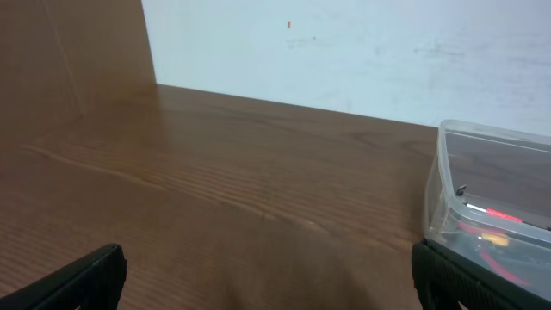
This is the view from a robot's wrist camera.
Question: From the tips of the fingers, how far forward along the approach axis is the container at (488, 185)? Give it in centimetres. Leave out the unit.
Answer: 24.3

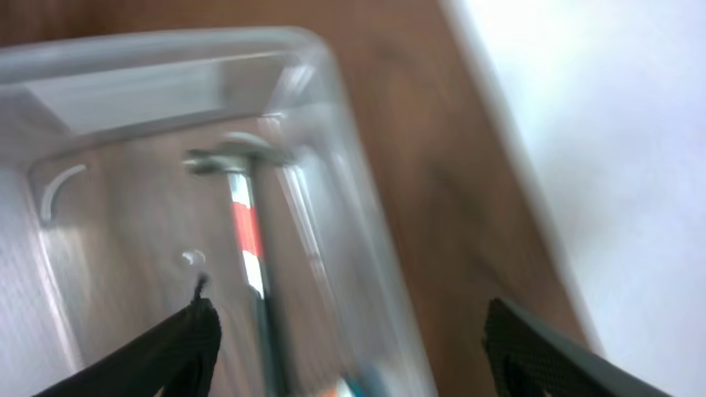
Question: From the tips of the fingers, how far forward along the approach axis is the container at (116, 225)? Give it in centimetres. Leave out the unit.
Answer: 12.7

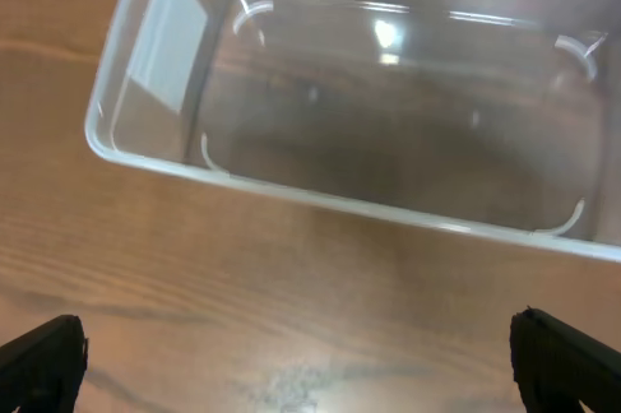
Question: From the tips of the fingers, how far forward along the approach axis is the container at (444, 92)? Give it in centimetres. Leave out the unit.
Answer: 23.2

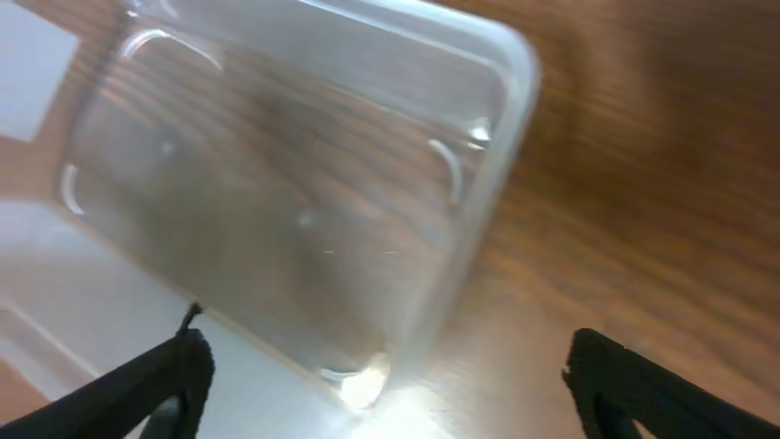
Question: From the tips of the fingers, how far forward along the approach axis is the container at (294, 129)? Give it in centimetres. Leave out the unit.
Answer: 17.4

